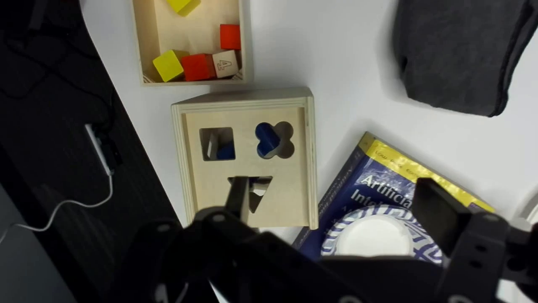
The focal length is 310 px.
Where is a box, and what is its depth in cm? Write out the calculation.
Pixel: (223, 115)
Edge pixels: (179, 164), (315, 158)
Apparent span = √((315 − 179)² + (164 − 158)²) = 136 px
Real span ≈ 13.9 cm
Distance from the camera = focal length × real span / apparent span = 310 × 13.9 / 136 = 31.7 cm
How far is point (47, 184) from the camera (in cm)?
138.8
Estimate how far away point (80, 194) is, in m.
1.391
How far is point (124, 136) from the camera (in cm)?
129.6
